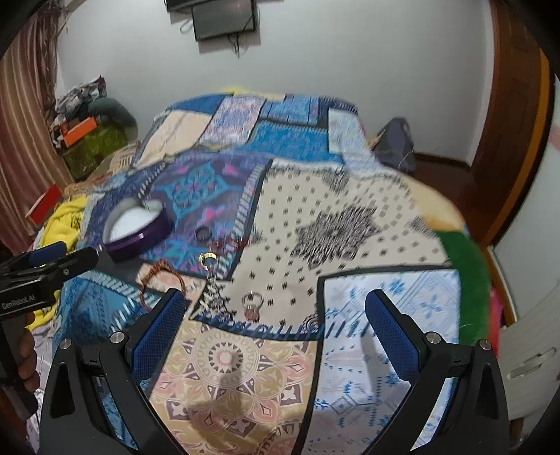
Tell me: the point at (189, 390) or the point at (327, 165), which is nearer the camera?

The point at (189, 390).

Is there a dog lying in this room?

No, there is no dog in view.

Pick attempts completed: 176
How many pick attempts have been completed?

176 pick attempts

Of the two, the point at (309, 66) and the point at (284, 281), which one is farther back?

The point at (309, 66) is the farther one.

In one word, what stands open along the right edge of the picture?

Door

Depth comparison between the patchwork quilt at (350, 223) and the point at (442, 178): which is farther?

The point at (442, 178) is more distant.

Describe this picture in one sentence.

A bedroom with small jewelry-like items and a round purple container with a white inside spread out on a colorful butterfly-patterned cover, with black gripper parts in the foreground.

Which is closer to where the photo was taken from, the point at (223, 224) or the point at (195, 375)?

That would be the point at (195, 375).

